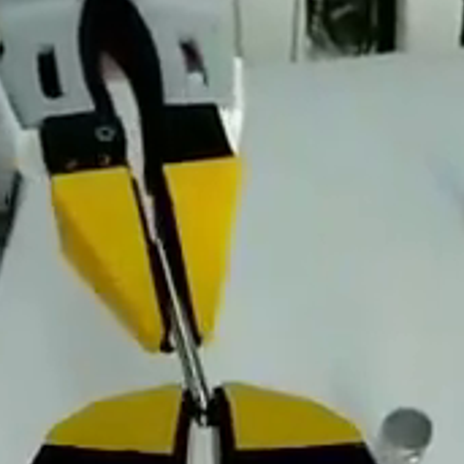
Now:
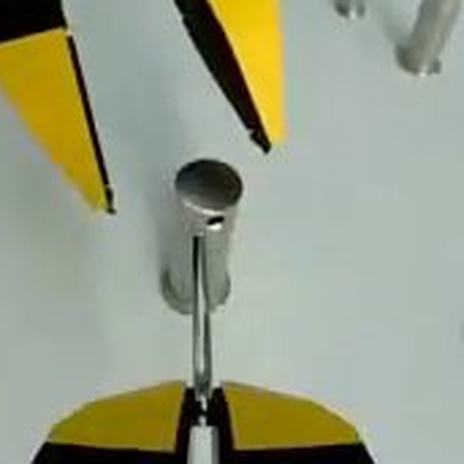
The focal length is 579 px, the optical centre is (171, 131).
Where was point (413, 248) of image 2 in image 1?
out of view
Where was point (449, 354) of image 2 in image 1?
out of view
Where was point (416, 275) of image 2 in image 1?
out of view
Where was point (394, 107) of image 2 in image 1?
out of view
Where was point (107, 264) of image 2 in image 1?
out of view
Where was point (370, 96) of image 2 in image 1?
out of view
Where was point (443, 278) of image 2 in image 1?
out of view
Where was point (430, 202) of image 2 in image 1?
out of view
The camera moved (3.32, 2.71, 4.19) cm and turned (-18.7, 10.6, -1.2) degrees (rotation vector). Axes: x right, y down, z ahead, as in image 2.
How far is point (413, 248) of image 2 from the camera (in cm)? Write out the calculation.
Same point in image 1: out of view, so can't triangulate
Depth by eye: about 22.2 cm
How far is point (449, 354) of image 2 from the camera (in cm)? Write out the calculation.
Same point in image 1: out of view, so can't triangulate
Depth by eye: about 18.9 cm
